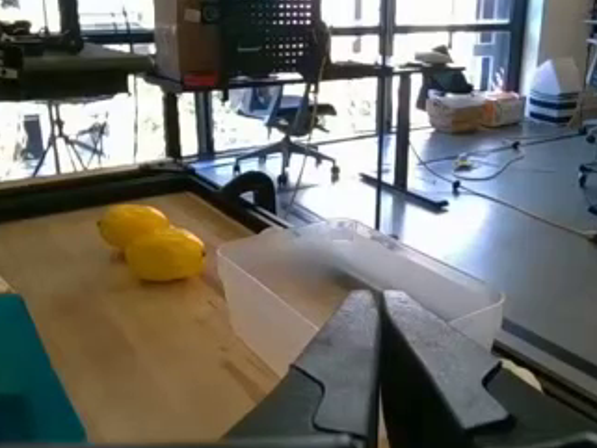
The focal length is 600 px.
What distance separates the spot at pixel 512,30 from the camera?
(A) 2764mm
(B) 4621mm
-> B
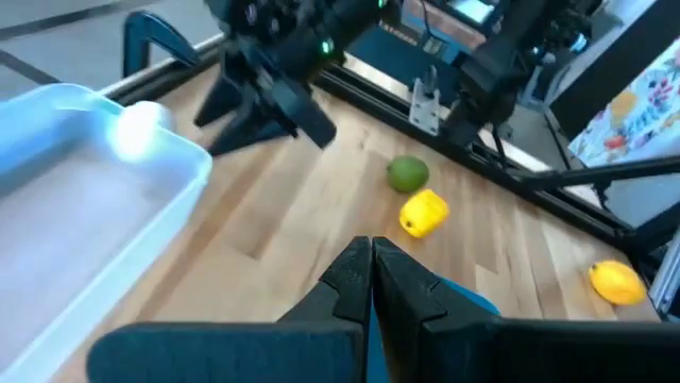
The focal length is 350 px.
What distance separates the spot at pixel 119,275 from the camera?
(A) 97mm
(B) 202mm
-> B
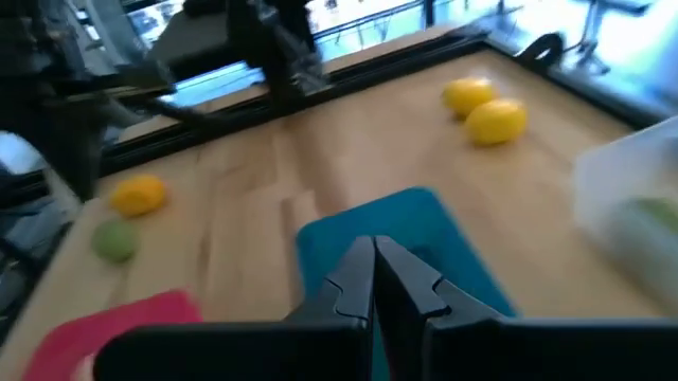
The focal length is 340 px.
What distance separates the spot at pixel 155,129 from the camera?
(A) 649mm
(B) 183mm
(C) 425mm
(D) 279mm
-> A
